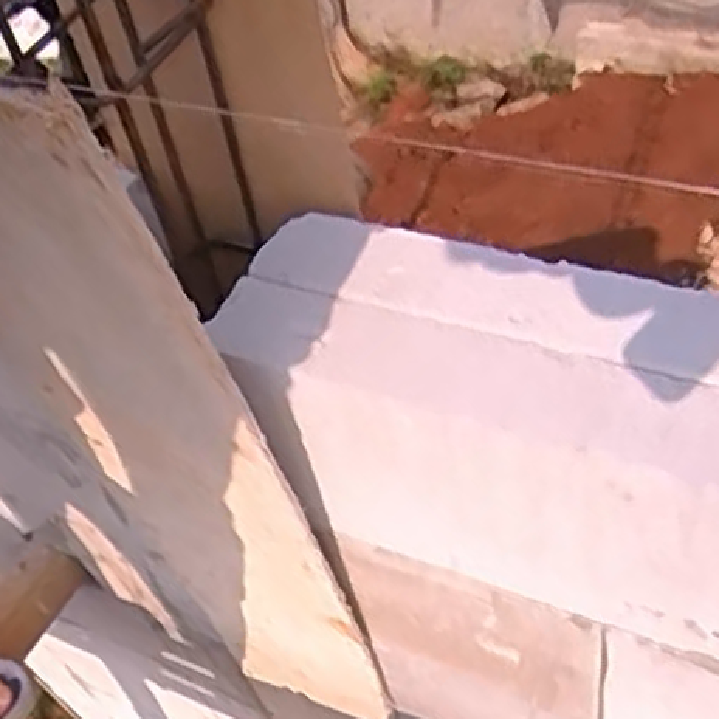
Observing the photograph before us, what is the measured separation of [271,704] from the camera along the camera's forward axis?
1228mm

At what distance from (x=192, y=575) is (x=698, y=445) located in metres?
0.59

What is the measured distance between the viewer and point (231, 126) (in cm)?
73.1

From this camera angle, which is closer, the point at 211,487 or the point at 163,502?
the point at 211,487

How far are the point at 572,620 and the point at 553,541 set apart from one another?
102 millimetres

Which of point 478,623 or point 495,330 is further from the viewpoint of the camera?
point 478,623

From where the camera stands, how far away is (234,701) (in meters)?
1.32

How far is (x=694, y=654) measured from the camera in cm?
65.9

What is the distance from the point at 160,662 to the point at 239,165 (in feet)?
2.92

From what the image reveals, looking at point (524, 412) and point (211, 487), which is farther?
point (211, 487)

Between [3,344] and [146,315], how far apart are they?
0.20 meters

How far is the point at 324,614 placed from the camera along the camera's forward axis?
866mm

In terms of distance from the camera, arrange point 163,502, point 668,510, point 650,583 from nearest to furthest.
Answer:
point 668,510 → point 650,583 → point 163,502

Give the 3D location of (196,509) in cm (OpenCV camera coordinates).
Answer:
(-13.6, 12.6, 80.0)

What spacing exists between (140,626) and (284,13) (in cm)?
91.7

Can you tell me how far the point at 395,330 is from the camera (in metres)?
0.66

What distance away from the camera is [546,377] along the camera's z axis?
61.1cm

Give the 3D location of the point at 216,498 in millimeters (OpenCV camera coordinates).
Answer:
(-113, 110, 755)

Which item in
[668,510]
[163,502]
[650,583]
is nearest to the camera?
[668,510]

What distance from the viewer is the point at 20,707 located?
3.199 feet

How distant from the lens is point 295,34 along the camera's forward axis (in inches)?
26.15

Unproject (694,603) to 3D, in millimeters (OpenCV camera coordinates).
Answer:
(220, 160, 614)

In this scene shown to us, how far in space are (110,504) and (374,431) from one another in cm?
45.6
